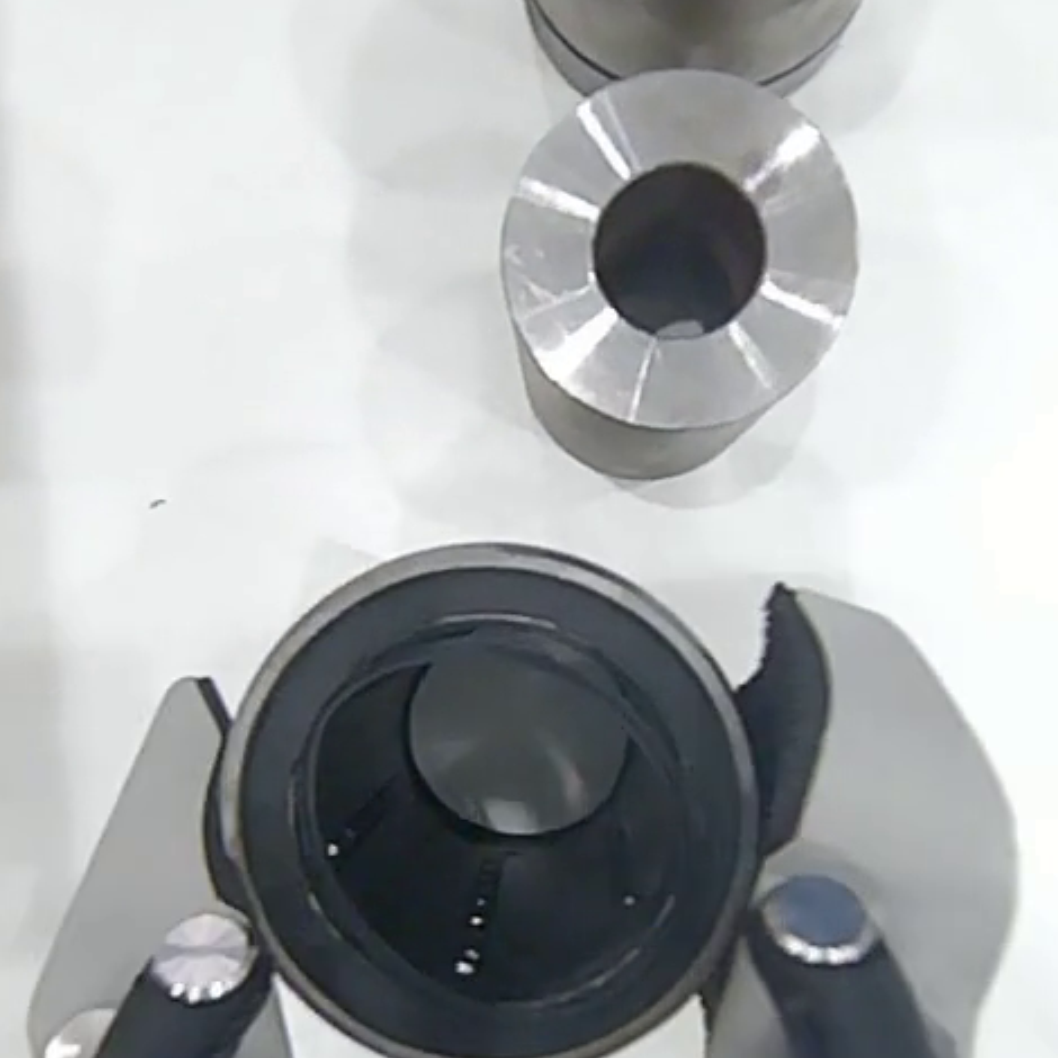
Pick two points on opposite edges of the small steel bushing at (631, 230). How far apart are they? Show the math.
Actual size ≈ 3.8 cm
Edge pixels: (541, 140), (793, 391)
Size in the image = √((793 − 541)² + (391 − 140)²) = 356 px
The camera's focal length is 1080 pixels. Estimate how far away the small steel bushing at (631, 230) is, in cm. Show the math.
Depth = focal length × actual size ÷ size in the image = 1080 × 3.8 ÷ 356 = 11.5 cm
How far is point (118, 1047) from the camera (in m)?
0.082
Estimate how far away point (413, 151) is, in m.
0.163
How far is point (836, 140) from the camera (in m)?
0.158
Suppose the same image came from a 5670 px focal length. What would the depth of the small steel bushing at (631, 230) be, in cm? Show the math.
Depth = focal length × actual size ÷ size in the image = 5670 × 3.8 ÷ 356 = 60.5 cm
